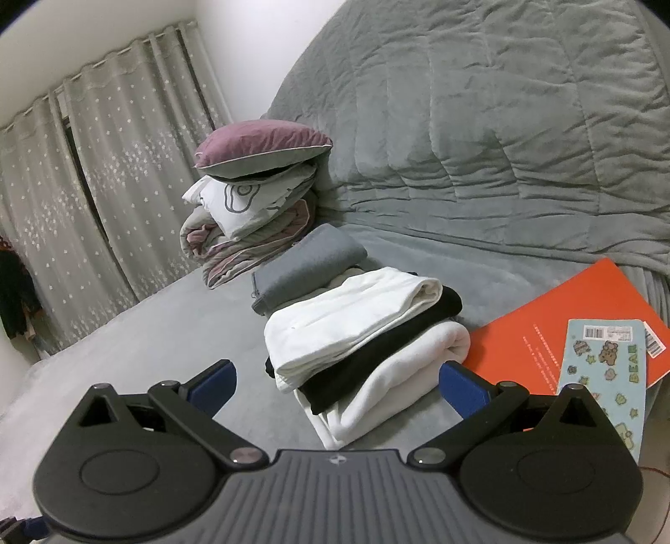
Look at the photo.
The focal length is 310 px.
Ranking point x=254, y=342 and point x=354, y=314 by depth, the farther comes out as point x=254, y=342.
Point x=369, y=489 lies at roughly 4.7 centimeters from the camera.
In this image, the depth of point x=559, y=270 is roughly 32.7 centimeters.
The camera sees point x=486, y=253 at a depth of 45.4 centimeters.
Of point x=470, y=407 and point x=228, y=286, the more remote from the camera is point x=228, y=286.
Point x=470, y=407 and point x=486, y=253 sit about 41.4 centimeters from each other.
